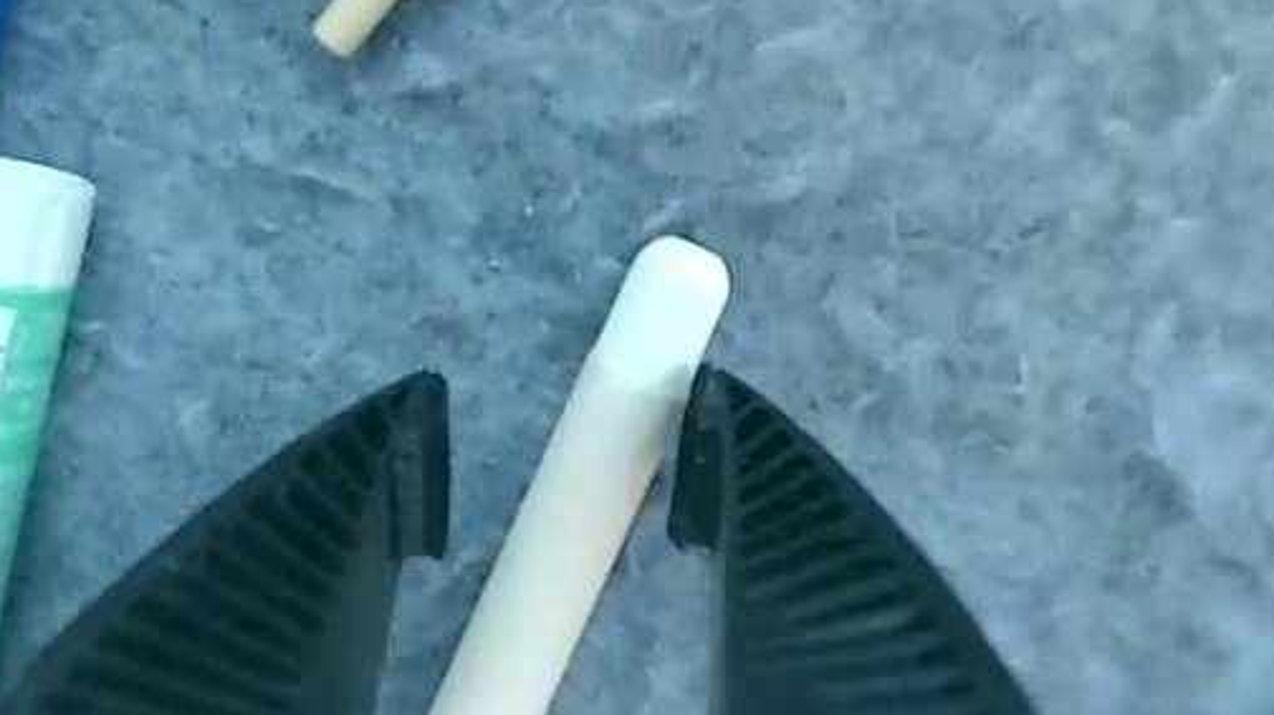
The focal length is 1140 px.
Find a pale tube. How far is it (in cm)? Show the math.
Location: (612, 438)
Edge pixels: (521, 510), (618, 553)
Apparent span = √((618 - 521)² + (553 - 510)²) = 106 px
Actual span ≈ 1.2 cm
Depth = focal length × actual span / apparent span = 1140 × 1.2 / 106 = 12.9 cm
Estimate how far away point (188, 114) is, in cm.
14.0
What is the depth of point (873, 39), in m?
0.129
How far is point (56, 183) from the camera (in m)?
0.130
